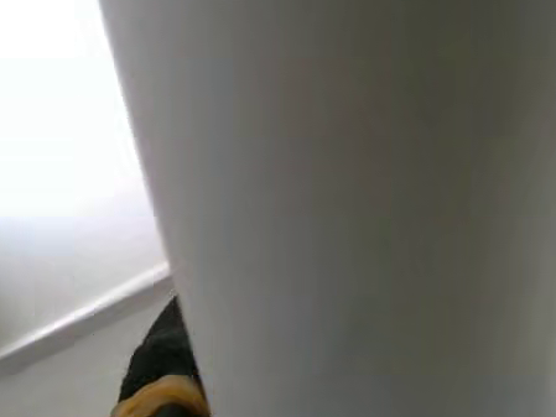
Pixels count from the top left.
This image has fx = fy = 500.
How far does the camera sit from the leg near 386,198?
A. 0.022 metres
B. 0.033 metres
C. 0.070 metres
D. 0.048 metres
D
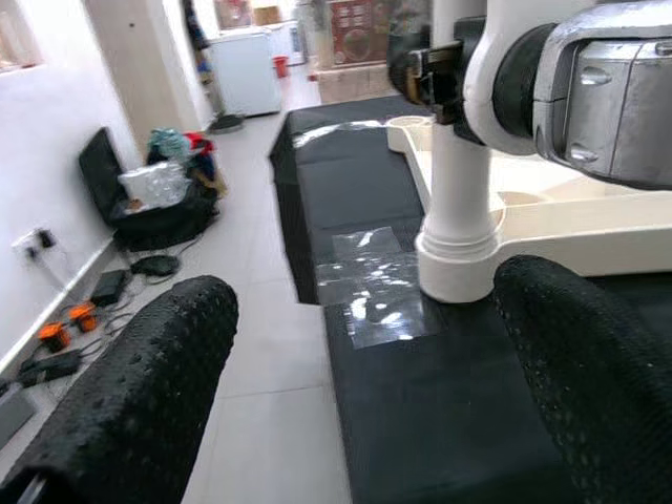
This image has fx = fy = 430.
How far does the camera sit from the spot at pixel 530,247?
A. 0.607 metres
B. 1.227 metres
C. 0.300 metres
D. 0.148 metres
C
